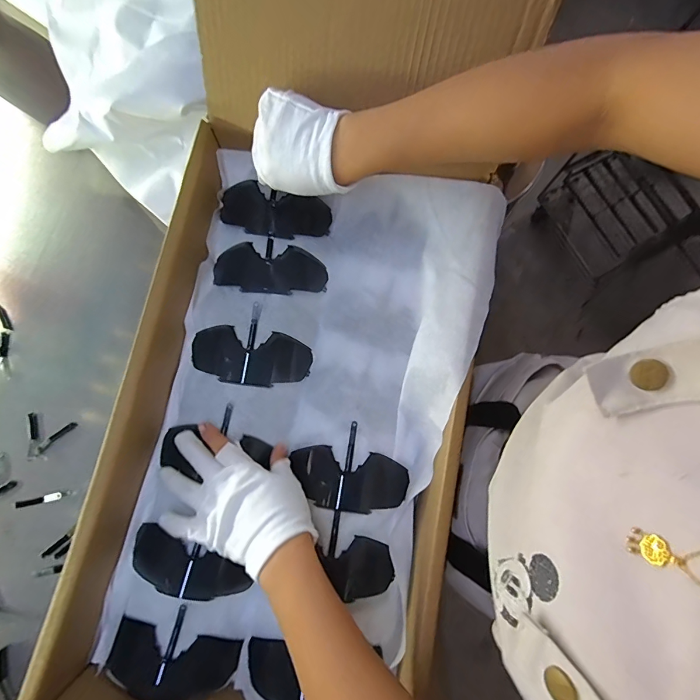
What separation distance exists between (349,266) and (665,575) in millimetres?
394

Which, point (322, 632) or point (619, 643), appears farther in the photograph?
point (322, 632)

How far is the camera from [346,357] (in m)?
0.448

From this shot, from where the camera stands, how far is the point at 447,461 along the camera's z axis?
1.207 feet

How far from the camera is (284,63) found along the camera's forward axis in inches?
15.10

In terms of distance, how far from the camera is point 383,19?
0.351 meters

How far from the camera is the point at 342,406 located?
43.2 centimetres

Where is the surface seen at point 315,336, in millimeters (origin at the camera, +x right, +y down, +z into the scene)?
(-41, -16, 477)

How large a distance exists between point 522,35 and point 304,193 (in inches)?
9.37

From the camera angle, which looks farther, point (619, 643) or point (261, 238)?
point (261, 238)

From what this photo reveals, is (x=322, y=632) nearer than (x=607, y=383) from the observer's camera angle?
No

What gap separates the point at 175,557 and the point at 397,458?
0.830 ft

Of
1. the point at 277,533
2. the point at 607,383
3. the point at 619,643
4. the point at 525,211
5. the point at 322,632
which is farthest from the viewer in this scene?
the point at 525,211

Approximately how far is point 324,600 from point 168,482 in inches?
7.58

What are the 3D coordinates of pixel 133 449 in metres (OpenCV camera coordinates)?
(-0.237, 0.109, 0.432)

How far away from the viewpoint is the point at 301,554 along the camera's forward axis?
0.326 metres

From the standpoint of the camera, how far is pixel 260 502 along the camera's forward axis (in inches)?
13.98

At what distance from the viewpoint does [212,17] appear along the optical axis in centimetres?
36.2

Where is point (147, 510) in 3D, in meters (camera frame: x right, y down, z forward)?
(-0.218, 0.173, 0.426)

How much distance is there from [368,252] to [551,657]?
1.284ft

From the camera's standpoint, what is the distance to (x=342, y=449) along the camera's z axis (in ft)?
1.378

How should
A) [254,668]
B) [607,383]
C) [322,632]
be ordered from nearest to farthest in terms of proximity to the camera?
[607,383]
[322,632]
[254,668]

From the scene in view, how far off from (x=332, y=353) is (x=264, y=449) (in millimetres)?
130
